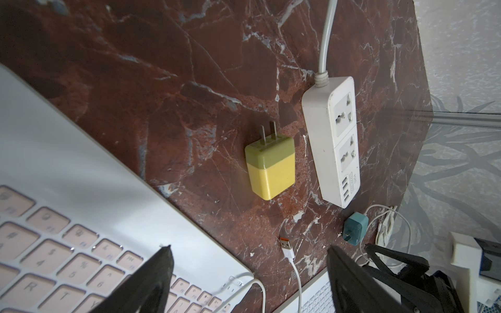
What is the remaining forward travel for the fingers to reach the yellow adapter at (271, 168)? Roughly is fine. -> About 6cm along the axis.
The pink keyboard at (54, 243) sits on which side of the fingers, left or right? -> I'm going with left.
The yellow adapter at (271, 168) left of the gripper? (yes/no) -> No
